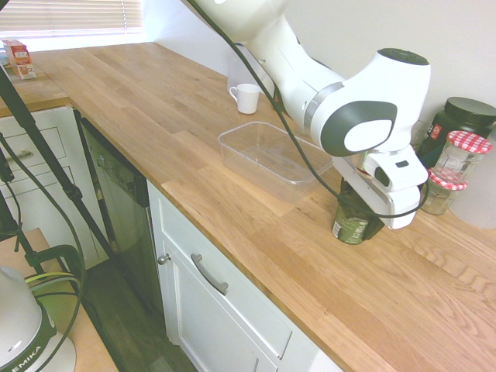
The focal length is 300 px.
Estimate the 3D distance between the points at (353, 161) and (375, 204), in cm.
8.4
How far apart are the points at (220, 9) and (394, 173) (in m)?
0.33
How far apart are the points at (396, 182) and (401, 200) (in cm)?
3.3
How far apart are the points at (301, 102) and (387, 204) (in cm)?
21.6
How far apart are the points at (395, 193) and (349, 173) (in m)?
0.13
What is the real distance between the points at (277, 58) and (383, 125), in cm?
16.7
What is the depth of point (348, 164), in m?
0.57
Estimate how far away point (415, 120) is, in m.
0.42
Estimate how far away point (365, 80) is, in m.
0.39
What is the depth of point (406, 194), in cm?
45.6
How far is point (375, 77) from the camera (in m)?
0.39
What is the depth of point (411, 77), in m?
0.38
